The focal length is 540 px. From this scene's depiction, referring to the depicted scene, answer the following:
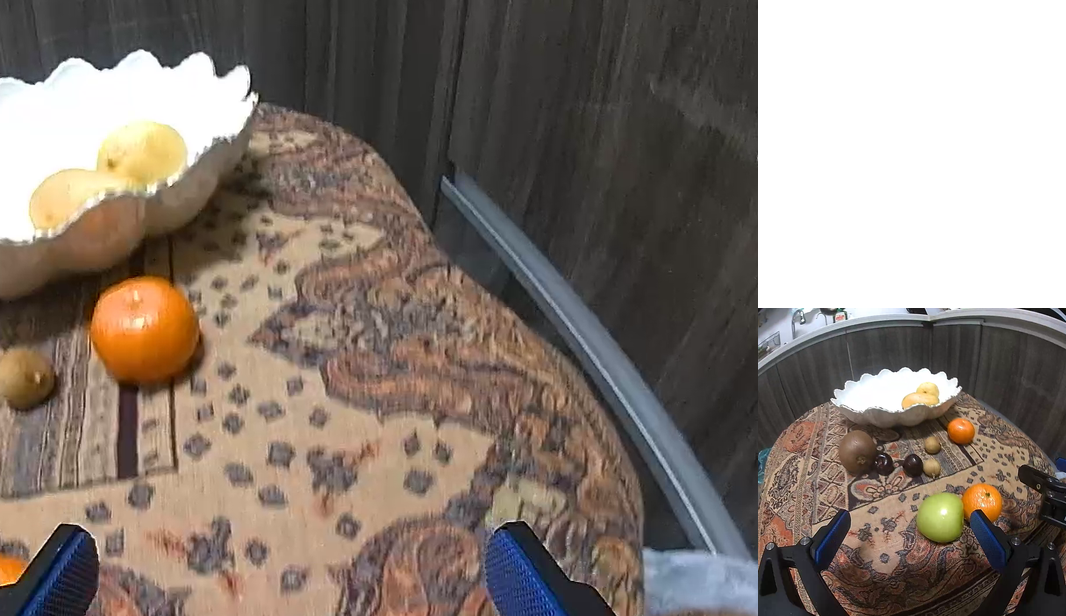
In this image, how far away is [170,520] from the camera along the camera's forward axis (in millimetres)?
166

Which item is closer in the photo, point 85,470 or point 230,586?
point 230,586

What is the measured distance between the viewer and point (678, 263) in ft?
0.920

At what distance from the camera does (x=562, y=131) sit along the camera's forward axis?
0.360m

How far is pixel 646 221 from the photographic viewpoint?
30.0 centimetres

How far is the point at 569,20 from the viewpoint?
0.319 metres

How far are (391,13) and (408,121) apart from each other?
0.442 feet

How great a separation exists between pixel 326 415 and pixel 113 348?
90 mm

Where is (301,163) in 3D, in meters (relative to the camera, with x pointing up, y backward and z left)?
(0.105, -0.381, 0.053)

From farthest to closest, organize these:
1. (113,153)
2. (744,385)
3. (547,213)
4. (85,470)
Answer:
1. (547,213)
2. (113,153)
3. (744,385)
4. (85,470)

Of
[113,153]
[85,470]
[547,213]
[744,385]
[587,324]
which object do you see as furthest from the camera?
[547,213]

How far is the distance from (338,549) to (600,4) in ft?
1.117

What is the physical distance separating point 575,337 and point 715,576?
0.214 meters

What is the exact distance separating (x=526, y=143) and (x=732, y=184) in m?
0.191

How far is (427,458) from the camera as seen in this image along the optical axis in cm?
19.9

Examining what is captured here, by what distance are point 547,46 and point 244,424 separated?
332 millimetres

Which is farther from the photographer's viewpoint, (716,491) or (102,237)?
(716,491)

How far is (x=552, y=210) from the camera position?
38.9 cm

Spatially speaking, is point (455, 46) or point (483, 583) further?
point (455, 46)

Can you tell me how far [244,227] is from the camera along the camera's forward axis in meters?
0.309

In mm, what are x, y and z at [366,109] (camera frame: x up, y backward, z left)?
(268, -698, 9)

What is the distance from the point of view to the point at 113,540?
0.513 ft

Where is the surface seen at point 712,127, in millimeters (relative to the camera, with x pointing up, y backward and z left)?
(99, -236, -179)
